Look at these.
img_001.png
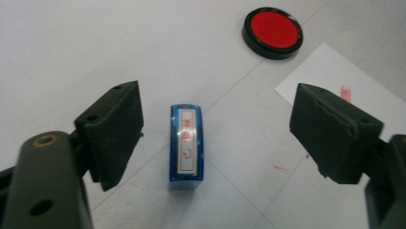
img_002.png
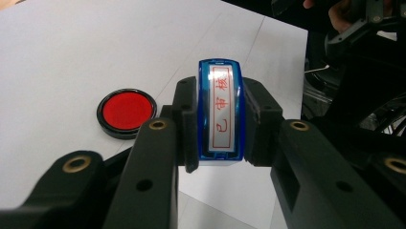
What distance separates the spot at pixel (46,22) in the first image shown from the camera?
The camera is 20.8 cm from the spot at pixel (46,22) in the first image shown.
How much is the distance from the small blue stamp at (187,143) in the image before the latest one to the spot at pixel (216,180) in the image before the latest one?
Looks like 5.6 cm.
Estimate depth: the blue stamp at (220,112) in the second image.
Its depth is about 8.8 cm.
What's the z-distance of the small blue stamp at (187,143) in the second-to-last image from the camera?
Estimated at 12.9 cm.
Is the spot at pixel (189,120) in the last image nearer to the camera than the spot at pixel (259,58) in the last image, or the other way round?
It's the spot at pixel (189,120) in the last image.
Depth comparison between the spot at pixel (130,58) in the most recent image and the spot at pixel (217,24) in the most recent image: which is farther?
The spot at pixel (217,24) in the most recent image is the farther one.
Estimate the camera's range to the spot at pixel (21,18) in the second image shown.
The camera is 32.8 cm from the spot at pixel (21,18) in the second image shown.
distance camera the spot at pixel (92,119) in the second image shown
Roughly 24.4 cm.
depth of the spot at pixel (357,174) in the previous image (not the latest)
7.6 cm.
